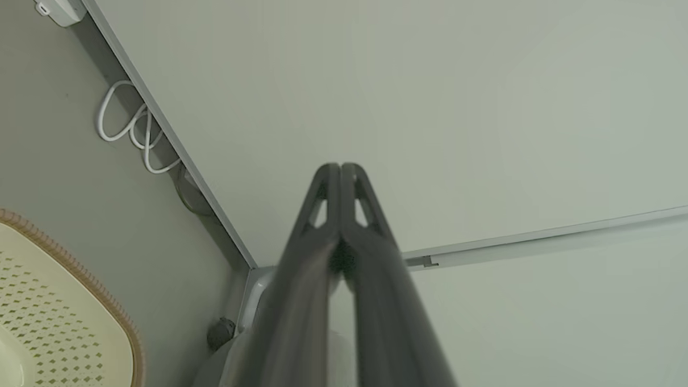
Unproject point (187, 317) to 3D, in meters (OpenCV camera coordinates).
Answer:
(-0.316, 0.248, 0.831)

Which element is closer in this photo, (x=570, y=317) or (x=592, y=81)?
(x=592, y=81)

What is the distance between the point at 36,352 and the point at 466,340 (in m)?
0.988

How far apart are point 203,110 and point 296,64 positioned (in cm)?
19.7

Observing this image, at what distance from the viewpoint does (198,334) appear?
2.817 ft

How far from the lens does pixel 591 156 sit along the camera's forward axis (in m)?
0.731

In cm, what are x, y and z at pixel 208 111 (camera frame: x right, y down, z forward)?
(-24.7, -15.0, 71.0)

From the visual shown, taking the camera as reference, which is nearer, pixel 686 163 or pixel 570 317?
pixel 686 163

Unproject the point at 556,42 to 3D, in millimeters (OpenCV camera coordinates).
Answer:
(339, -240, 595)

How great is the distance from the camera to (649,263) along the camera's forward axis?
2.932ft

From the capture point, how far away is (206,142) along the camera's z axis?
0.757 meters

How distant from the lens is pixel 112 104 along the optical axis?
704 millimetres

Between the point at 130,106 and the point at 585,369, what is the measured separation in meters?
1.391

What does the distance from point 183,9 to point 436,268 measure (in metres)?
0.759

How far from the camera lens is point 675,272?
91.0 cm

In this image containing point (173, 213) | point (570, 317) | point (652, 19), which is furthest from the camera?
point (570, 317)

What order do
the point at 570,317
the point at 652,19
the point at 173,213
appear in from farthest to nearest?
the point at 570,317 > the point at 173,213 > the point at 652,19

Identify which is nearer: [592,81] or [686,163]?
[592,81]

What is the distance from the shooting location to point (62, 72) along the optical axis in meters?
0.612

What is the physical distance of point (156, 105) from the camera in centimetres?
70.7

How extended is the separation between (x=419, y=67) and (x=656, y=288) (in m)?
0.825

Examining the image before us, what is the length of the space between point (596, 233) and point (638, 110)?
12.20 inches

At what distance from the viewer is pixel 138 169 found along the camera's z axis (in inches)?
29.62
